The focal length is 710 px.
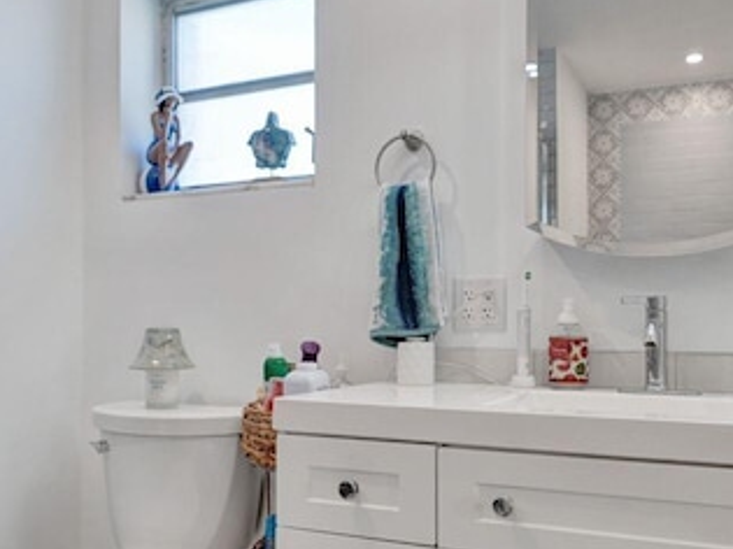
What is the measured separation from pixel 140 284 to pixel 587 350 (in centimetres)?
131

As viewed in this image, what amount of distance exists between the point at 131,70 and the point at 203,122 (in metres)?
0.25

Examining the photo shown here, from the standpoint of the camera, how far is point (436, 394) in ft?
4.50

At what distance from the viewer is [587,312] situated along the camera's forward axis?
1.52 metres

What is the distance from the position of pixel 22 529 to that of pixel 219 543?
25.2 inches

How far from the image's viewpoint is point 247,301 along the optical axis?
197cm

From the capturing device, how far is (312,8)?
2125 mm

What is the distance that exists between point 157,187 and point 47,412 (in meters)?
0.72

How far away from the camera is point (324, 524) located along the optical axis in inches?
47.2

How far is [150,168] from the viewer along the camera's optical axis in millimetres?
2253

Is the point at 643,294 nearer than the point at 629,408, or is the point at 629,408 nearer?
the point at 629,408

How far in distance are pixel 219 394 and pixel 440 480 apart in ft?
3.35

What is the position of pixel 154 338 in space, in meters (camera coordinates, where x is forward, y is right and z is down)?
(1.91, -0.54, 0.17)

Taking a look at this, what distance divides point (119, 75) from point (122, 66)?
0.09 ft

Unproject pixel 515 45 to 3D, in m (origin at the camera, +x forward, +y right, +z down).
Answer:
(1.65, 0.35, -0.52)

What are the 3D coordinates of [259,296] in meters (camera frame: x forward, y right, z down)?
(1.95, -0.28, 0.07)

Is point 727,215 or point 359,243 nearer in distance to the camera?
point 727,215

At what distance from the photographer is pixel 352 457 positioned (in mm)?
1181

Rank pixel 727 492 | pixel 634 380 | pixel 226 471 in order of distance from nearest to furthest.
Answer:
pixel 727 492, pixel 634 380, pixel 226 471

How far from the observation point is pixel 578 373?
1467mm

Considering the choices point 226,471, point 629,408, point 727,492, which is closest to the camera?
point 727,492

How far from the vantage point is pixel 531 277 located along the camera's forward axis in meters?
1.58

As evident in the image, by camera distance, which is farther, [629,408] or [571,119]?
[571,119]
